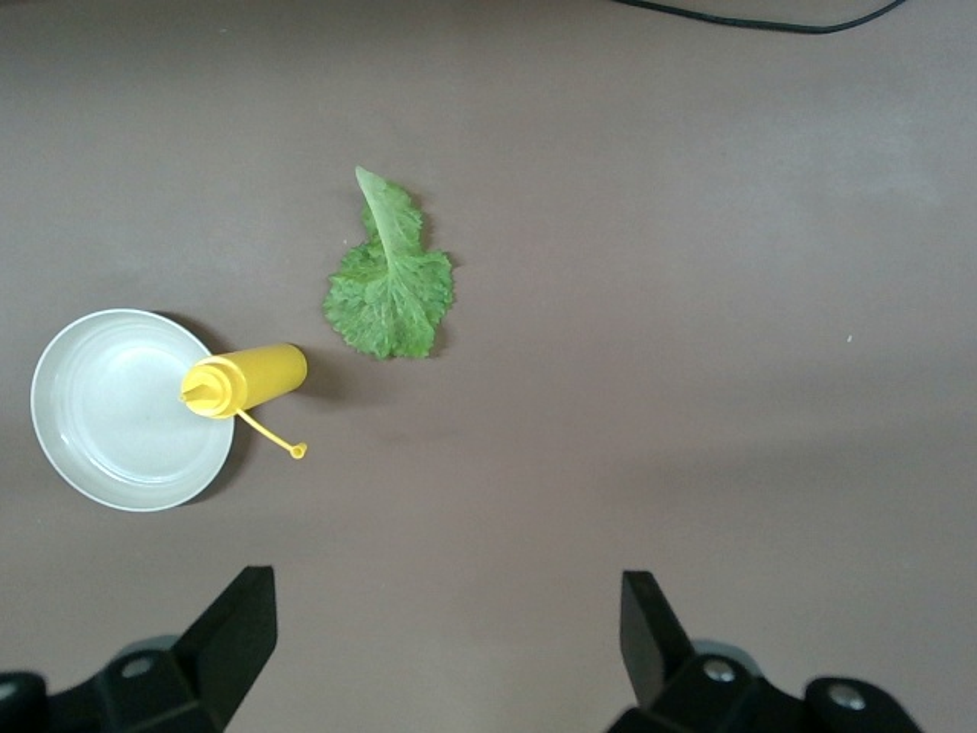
Operator: how far do I still have to push forward to be even with the lettuce near (x=393, y=281)
In inches, please. Just the number.
Robot: 15.4
Operator: So if I just push forward from here, do I pass within 2 in of the lettuce near (x=393, y=281)?
Robot: No
